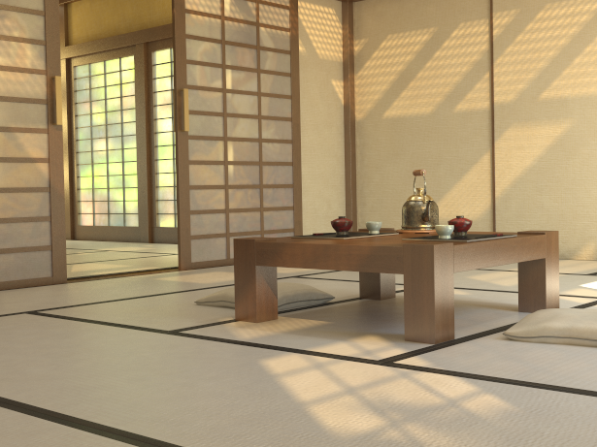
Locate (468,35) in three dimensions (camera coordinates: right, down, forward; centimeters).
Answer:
(137, -152, 692)

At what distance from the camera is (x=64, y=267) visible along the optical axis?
17.8 ft

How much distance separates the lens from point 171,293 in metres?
4.72

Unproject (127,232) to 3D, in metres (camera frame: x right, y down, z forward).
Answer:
(-1.97, 0.10, 9.92)

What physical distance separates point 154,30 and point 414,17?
131 inches

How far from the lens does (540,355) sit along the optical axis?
2779 millimetres

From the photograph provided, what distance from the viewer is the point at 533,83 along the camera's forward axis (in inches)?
258

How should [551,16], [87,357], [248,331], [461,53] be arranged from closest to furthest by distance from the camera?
[87,357] < [248,331] < [551,16] < [461,53]

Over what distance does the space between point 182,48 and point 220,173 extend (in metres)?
0.95

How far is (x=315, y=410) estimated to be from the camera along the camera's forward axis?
84.4 inches

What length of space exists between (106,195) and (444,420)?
8630 mm

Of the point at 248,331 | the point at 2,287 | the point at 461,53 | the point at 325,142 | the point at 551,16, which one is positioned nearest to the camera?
the point at 248,331

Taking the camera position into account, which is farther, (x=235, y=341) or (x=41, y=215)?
(x=41, y=215)

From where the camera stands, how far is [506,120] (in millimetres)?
6709

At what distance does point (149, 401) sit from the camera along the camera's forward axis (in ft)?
7.46

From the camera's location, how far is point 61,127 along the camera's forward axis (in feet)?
17.7

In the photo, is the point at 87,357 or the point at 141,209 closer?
the point at 87,357

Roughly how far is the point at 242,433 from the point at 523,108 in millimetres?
5194

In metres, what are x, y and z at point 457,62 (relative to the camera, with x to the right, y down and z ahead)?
(1.30, -1.31, 7.00)

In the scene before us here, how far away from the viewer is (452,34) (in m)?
7.02

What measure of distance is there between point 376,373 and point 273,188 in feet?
14.3

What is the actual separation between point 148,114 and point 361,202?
309cm

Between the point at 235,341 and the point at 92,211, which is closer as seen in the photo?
the point at 235,341
